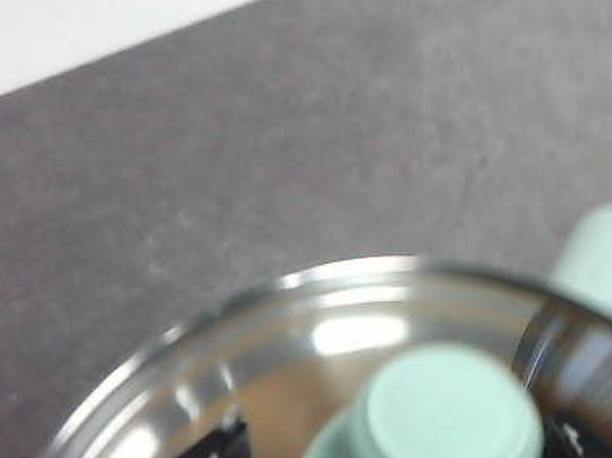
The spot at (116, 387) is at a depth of 17.5 centimeters.
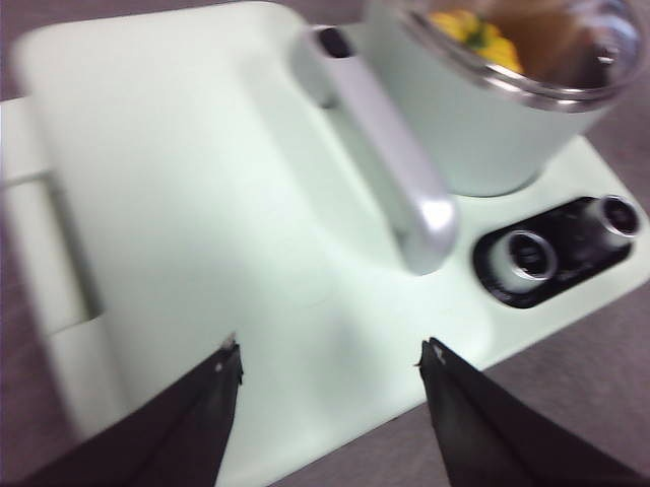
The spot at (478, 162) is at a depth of 27.4 centimeters.
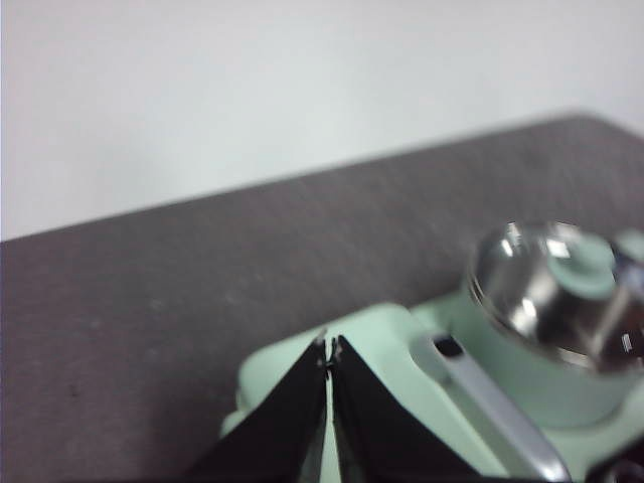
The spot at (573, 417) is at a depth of 34.9 centimeters.
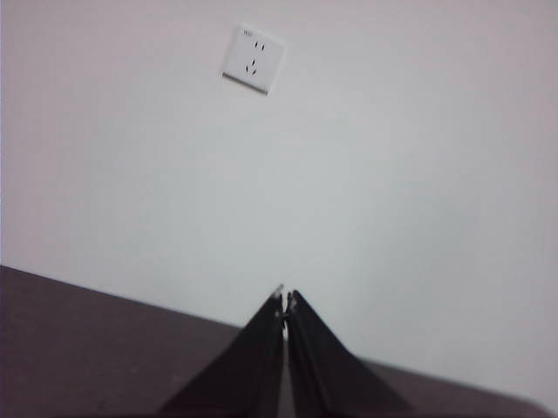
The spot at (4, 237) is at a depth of 70.8 centimeters.
